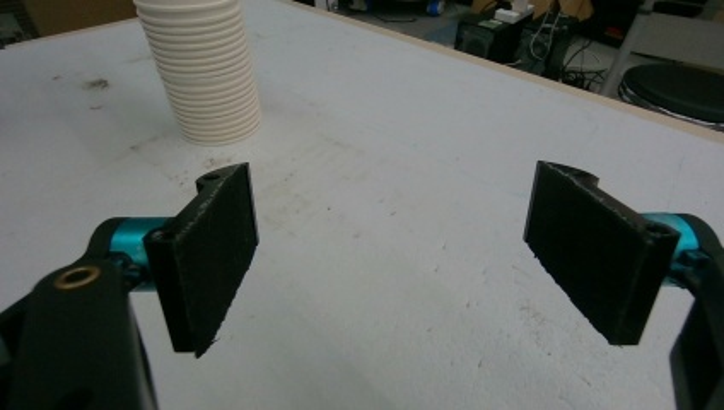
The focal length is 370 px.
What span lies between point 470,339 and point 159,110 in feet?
1.111

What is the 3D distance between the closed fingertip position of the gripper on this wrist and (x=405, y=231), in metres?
0.135

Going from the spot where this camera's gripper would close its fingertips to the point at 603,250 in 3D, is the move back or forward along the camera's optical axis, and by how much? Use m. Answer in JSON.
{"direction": "back", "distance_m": 0.032}

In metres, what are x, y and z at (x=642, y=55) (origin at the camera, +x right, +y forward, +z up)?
(1.144, 1.497, 0.606)

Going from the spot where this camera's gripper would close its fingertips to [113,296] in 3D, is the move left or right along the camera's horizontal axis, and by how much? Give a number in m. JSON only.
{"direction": "left", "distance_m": 0.049}

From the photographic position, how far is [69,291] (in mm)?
61

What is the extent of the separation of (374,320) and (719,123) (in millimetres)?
1040

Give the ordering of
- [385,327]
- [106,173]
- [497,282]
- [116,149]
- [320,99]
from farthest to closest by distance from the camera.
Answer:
[320,99] > [116,149] > [106,173] > [497,282] > [385,327]

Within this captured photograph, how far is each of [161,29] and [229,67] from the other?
0.050m

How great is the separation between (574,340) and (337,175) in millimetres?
186

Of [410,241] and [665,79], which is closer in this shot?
[410,241]

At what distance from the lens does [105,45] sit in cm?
46.6

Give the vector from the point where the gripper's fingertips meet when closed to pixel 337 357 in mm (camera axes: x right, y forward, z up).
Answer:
(-21, 70, -69)

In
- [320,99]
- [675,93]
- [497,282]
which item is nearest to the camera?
[497,282]

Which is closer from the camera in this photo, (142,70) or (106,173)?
(106,173)

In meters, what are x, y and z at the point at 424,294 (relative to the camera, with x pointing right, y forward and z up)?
(0.036, 0.210, -0.051)

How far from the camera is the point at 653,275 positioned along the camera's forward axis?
0.071 metres

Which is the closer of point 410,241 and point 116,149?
point 410,241

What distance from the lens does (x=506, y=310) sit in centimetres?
20.4

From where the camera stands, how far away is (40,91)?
37.4 centimetres

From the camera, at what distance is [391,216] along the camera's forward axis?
0.256 meters

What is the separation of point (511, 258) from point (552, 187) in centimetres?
14.4

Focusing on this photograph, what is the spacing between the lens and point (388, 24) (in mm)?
2489

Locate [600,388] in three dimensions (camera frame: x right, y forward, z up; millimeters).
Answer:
(113, 175, -87)

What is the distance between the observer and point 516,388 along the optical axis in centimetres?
17.3

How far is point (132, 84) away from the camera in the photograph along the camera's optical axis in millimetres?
392
